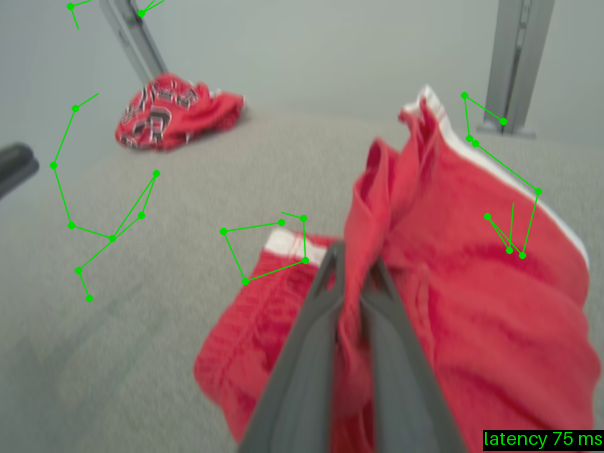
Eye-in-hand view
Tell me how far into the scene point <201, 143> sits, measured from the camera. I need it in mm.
Approx. 456 mm
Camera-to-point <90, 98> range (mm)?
Approx. 921 mm
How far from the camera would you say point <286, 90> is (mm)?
Approx. 811 mm
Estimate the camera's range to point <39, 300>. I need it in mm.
Approx. 303 mm
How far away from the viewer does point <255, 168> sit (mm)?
Approx. 358 mm
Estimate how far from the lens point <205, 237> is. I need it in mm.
Approx. 290 mm
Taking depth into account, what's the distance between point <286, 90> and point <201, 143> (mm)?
Approx. 437 mm
